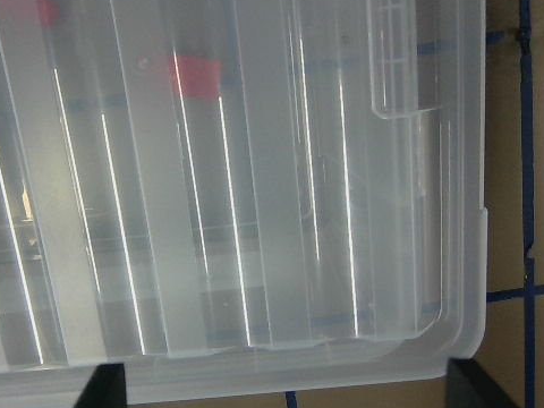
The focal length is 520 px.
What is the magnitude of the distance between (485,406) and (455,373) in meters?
0.018

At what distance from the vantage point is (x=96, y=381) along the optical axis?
133mm

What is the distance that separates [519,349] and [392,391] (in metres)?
0.130

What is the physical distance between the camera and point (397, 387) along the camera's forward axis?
0.537m

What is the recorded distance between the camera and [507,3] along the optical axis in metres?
0.432

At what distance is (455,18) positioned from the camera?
0.296 metres

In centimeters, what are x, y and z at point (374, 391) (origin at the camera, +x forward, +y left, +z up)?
(53.6, -10.2, -18.7)

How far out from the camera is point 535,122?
46.3 cm

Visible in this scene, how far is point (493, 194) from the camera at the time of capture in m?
0.480

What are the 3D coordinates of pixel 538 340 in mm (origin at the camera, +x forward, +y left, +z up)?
(527, -259, -133)

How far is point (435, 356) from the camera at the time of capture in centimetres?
35.1

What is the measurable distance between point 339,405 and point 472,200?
307 mm

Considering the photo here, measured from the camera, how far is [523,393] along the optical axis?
54.5cm

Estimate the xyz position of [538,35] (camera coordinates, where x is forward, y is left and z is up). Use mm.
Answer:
(441, -223, 141)

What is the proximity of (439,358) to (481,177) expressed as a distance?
0.402ft

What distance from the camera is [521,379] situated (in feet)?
1.770

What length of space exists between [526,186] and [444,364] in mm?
213
